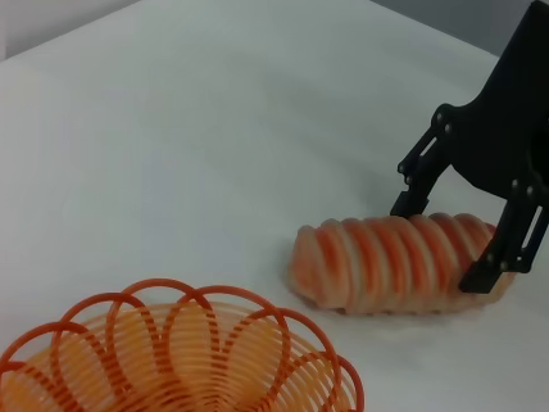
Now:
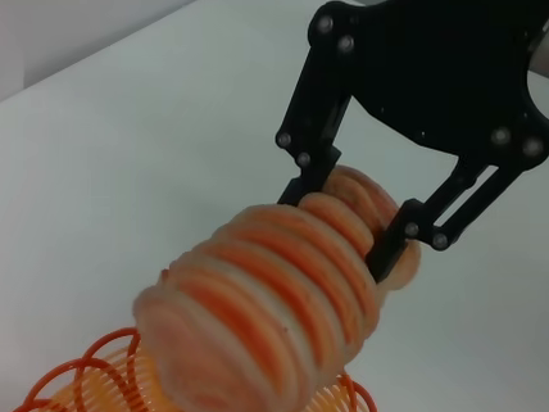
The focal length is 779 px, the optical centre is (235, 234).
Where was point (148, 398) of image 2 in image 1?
[126, 367]
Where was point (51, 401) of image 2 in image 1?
[26, 364]
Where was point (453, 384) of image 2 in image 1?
[437, 366]
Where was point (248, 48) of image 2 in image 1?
[237, 30]
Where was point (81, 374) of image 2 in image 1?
[58, 337]
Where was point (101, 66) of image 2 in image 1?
[88, 40]
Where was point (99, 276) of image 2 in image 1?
[79, 247]
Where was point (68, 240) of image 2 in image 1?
[48, 210]
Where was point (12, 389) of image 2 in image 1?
out of view
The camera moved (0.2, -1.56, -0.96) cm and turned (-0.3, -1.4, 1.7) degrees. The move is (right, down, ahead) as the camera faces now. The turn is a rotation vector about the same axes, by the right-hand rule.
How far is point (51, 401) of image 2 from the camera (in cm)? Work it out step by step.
In image 1: (26, 364)
Lens distortion: small
Corrected for the turn = (26, 364) rotated by (0.3, 1.4, -1.7) degrees = (50, 365)
Parallax in y = 365 - 401 = -36 px
Pixels from centre = 365 - 234 = 131 px
Depth = (focal length · move down - pixels from centre · move ahead) / parallax = (779 · (-1.56) - 131 · (-0.96)) / (-36) = (-1215.24 - (-125.76)) / (-36) = -1089.48 / (-36) = 30.3 cm
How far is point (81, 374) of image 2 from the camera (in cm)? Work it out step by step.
In image 1: (58, 337)
Lens distortion: small
Corrected for the turn = (58, 337) rotated by (0.3, 1.4, -1.7) degrees = (81, 337)
Parallax in y = 337 - 374 = -37 px
Pixels from centre = 337 - 234 = 103 px
Depth = (focal length · move down - pixels from centre · move ahead) / parallax = (779 · (-1.56) - 103 · (-0.96)) / (-37) = (-1215.24 - (-98.88)) / (-37) = -1116.36 / (-37) = 30.2 cm
